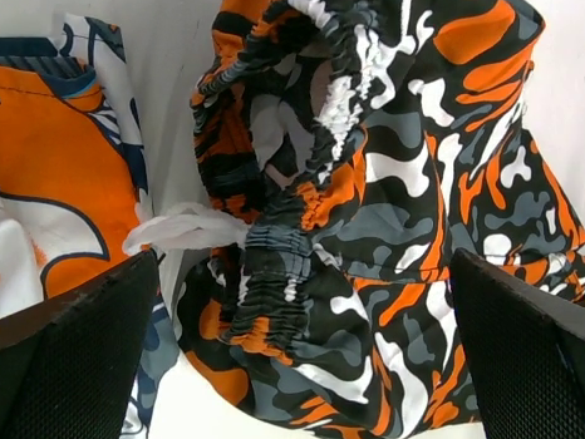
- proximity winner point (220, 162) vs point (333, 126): Point (333, 126)
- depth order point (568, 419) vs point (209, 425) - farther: Point (209, 425)
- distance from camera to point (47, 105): 20.3 cm
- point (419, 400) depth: 26.7 cm
